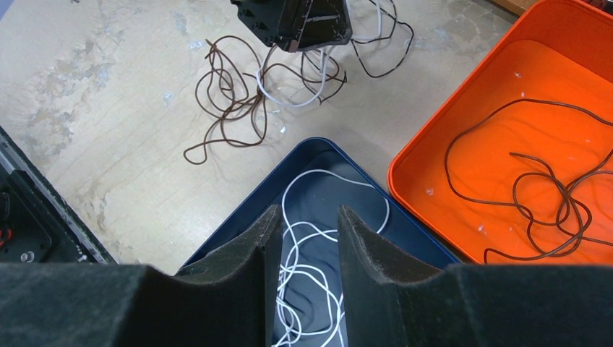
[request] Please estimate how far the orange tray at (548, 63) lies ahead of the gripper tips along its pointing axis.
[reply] 157 millimetres
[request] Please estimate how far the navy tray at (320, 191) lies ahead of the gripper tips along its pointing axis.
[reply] 94 millimetres
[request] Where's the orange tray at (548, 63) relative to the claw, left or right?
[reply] Right
